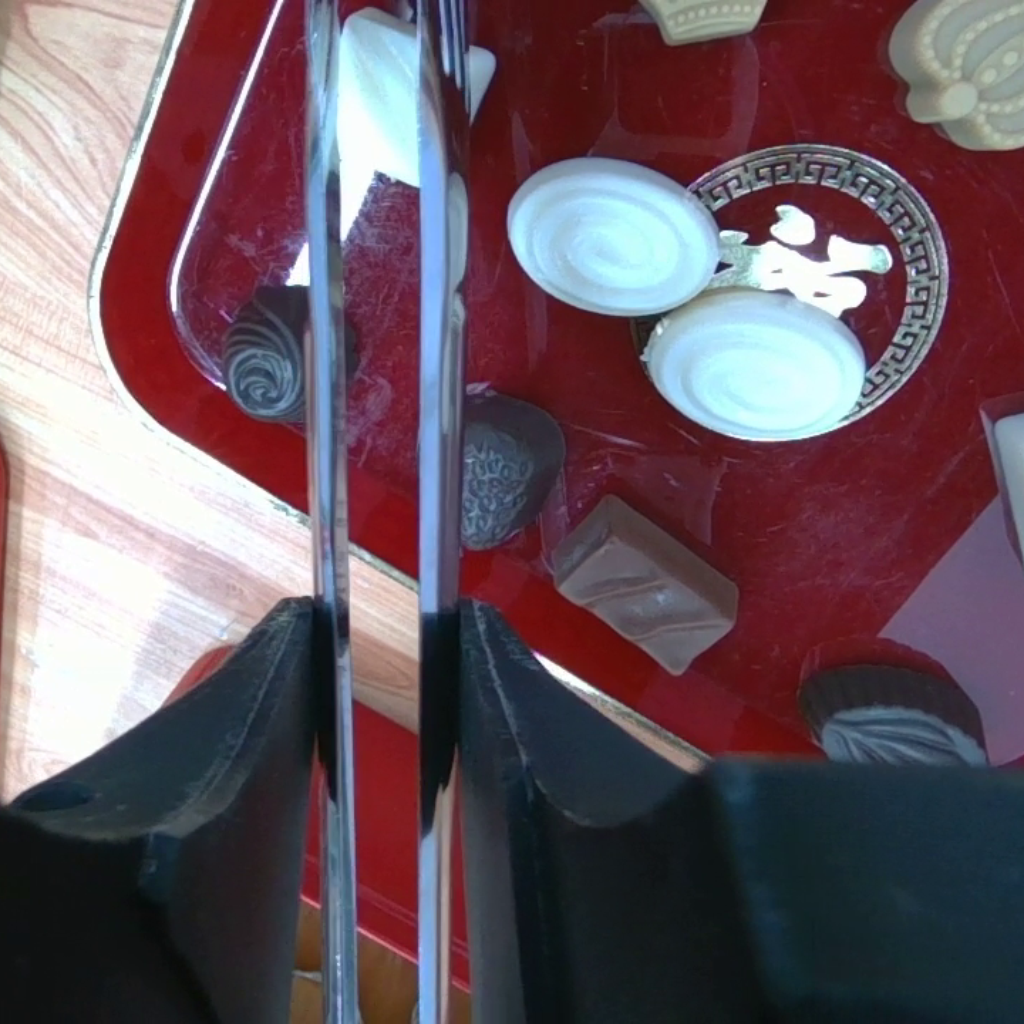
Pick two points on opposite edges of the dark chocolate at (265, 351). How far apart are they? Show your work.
True size ≈ 2.8 cm
Edge pixels: (262, 418), (268, 286)
Size in pixels = √((268 - 262)² + (418 - 286)²) = 132 px
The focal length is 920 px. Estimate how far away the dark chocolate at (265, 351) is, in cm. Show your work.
Distance from the camera = focal length · true size / size in pixels = 920 · 2.8 / 132 = 19.5 cm
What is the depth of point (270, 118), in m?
0.181
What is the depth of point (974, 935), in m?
0.030
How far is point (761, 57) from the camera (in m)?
0.156
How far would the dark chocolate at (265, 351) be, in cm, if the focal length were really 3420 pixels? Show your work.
Distance from the camera = focal length · true size / size in pixels = 3420 · 2.8 / 132 = 72.5 cm
